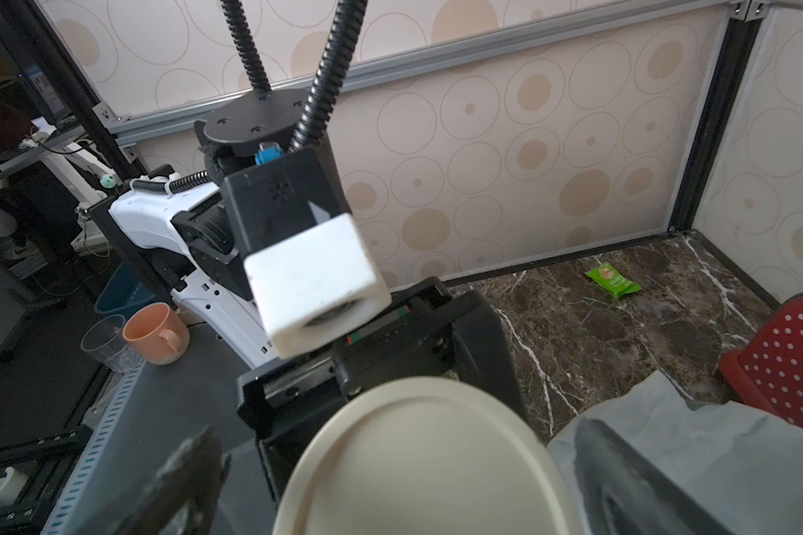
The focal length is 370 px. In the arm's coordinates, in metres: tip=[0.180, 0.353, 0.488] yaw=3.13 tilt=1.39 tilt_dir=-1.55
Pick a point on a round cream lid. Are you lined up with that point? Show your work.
Round cream lid: pixel (426, 477)
Where the gripper would land, going straight down: (400, 442)
Offset right in the picture ≈ 0.006 m
Offset up in the picture ≈ -0.006 m
Picture right, in the arm's axes = (cos(yaw), sin(yaw)) = (cos(3.13), sin(3.13)) = (-1.000, 0.012)
Picture up, in the arm's axes = (-sin(yaw), cos(yaw)) = (-0.012, -1.000)
Move = offset right × picture right + offset up × picture up = 0.006 × (-1.000, 0.012) + (-0.006) × (-0.012, -1.000) = (-0.006, 0.006) m
New position = tip + move = (0.180, 0.353) + (-0.006, 0.006) = (0.174, 0.359) m
Distance to move = √((-0.006)² + 0.006²) = 0.008 m
Lined up (within 0.02 m)? 0.008 < 0.02, so yes
